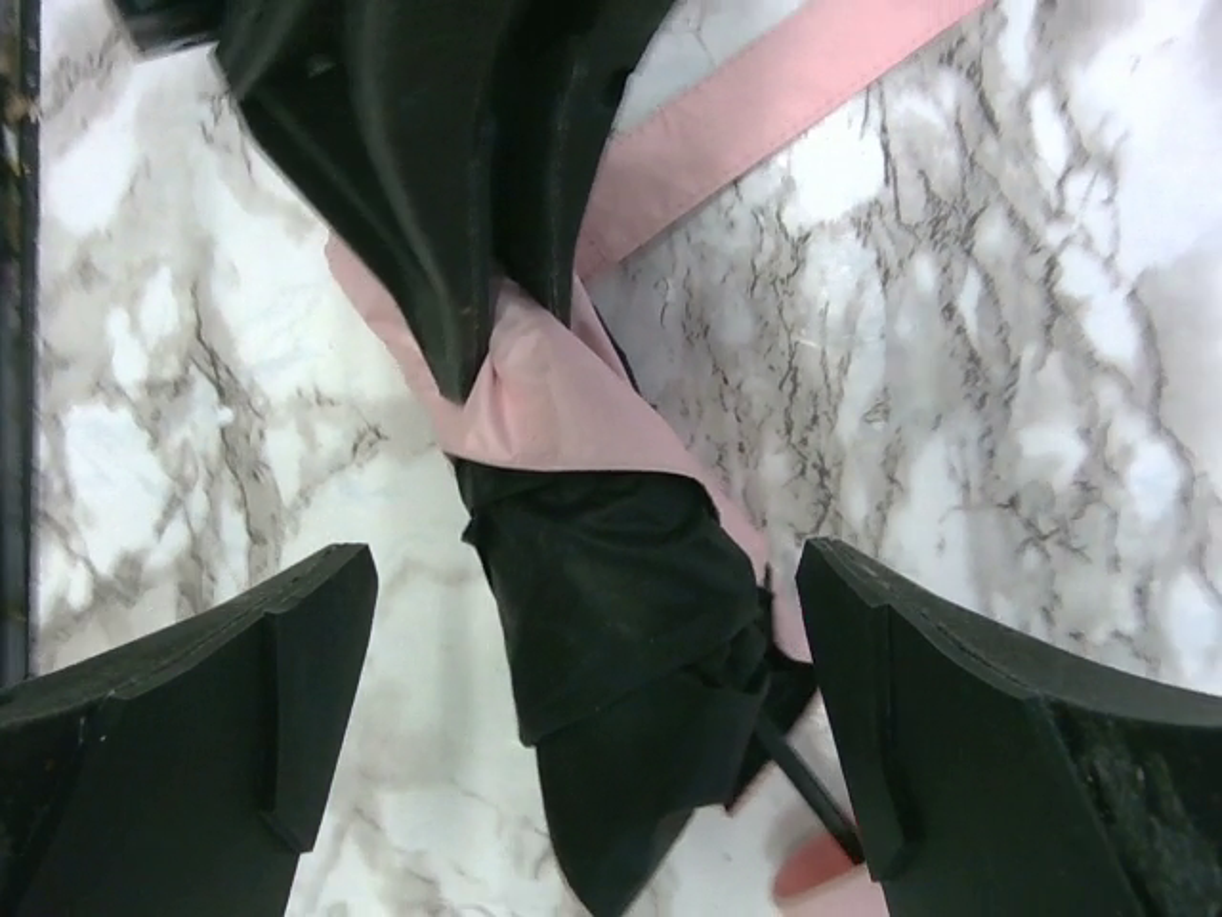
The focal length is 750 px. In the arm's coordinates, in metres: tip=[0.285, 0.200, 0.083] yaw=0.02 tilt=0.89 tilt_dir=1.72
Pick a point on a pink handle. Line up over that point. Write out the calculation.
Pink handle: pixel (821, 870)
Spot straight below the gripper: (597, 554)
Offset right in the image ≈ 0.053 m
Offset up in the image ≈ -0.096 m
Image right, in the arm's axes = (cos(yaw), sin(yaw)) = (cos(0.02), sin(0.02)) = (1.000, 0.020)
Image up, in the arm's axes = (-sin(yaw), cos(yaw)) = (-0.020, 1.000)
Move = offset right × image right + offset up × image up = 0.053 × (1.000, 0.020) + (-0.096) × (-0.020, 1.000) = (0.055, -0.095) m
Target = tip + move = (0.285, 0.200) + (0.055, -0.095) = (0.340, 0.105) m
Distance to move = √(0.055² + (-0.095)²) = 0.110 m
Lined up already (within 0.02 m)? 0.110 ≥ 0.02, so no
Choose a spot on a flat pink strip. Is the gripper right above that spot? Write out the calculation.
Flat pink strip: pixel (764, 115)
Spot straight below the gripper: (597, 554)
Offset right in the image ≈ 0.038 m
Offset up in the image ≈ 0.117 m
Image right, in the arm's axes = (cos(yaw), sin(yaw)) = (cos(0.02), sin(0.02)) = (1.000, 0.020)
Image up, in the arm's axes = (-sin(yaw), cos(yaw)) = (-0.020, 1.000)
Move = offset right × image right + offset up × image up = 0.038 × (1.000, 0.020) + 0.117 × (-0.020, 1.000) = (0.036, 0.118) m
Target = tip + move = (0.285, 0.200) + (0.036, 0.118) = (0.321, 0.318) m
Distance to move = √(0.036² + 0.118²) = 0.123 m
Lined up (within 0.02 m)? 0.123 ≥ 0.02, so no
